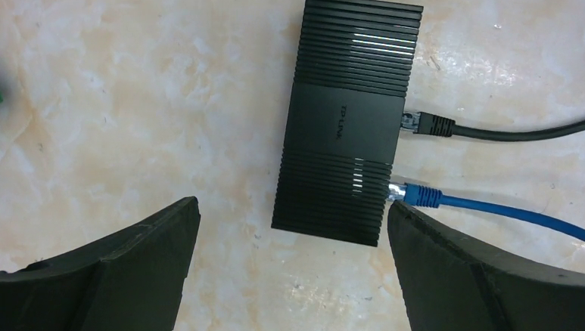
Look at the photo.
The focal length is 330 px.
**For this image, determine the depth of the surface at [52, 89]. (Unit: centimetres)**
about 23.2 cm

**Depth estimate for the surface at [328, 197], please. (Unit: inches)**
about 7.6 in

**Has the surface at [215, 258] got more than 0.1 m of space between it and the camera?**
yes

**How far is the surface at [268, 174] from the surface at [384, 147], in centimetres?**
about 8.0 cm

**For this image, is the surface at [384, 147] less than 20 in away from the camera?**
yes

